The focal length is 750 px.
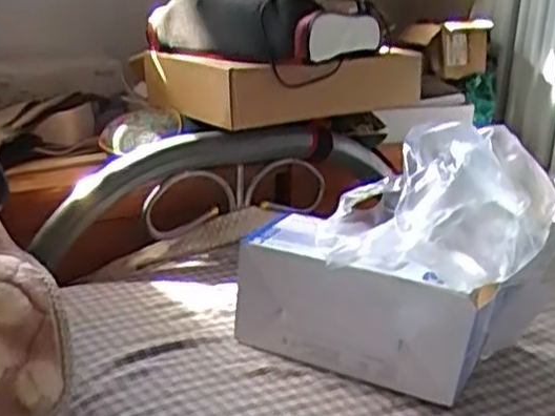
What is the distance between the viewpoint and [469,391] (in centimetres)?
75.6

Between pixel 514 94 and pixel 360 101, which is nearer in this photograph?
pixel 360 101

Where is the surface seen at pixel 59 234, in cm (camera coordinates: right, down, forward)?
(-28.6, 3.5, 97.9)

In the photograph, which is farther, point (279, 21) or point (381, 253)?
point (279, 21)

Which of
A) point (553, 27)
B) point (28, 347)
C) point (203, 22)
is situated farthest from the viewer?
point (553, 27)

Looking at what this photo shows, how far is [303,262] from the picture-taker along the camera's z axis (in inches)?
29.83

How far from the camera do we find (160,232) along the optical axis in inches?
41.47

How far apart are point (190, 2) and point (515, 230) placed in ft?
2.274

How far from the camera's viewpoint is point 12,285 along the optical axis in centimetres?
58.3

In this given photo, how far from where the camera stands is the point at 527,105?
4.700 ft

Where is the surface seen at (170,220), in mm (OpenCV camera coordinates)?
(-150, 17, 1054)

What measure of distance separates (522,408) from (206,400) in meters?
0.314

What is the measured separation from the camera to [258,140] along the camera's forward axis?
3.573 ft

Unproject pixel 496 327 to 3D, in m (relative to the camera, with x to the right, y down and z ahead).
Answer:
(0.231, 0.126, 0.787)

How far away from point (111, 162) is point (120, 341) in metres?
0.279

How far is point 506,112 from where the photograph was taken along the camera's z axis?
149.6 cm

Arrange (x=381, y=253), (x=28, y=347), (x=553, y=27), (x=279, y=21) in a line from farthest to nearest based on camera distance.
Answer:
(x=553, y=27) > (x=279, y=21) > (x=381, y=253) > (x=28, y=347)

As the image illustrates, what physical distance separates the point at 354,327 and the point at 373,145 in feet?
1.804

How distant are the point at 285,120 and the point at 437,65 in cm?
52.9

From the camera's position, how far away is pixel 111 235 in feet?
3.348

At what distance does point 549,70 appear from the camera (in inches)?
54.33

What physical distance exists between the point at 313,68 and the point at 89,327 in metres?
0.471
